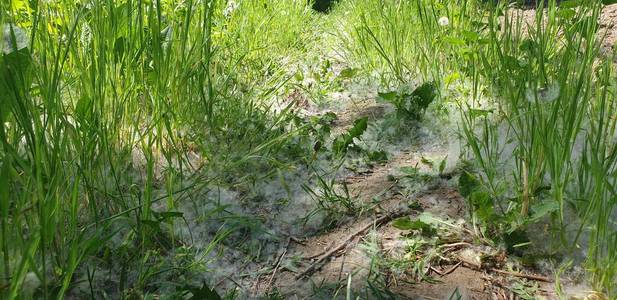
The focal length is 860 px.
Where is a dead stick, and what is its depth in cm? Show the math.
Pixel: (346, 242)
Opposite edges: (296, 277), (402, 212)
Span in pixels = sqrt((402 - 296)**2 + (277 - 212)**2) = 124 px
Real span ~ 22.0 cm
Distance = focal length * real span / span in pixels = 860 * 22.0 / 124 = 152.6 cm
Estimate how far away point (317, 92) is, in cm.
228.8
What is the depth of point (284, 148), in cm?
187.4
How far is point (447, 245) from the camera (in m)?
1.53
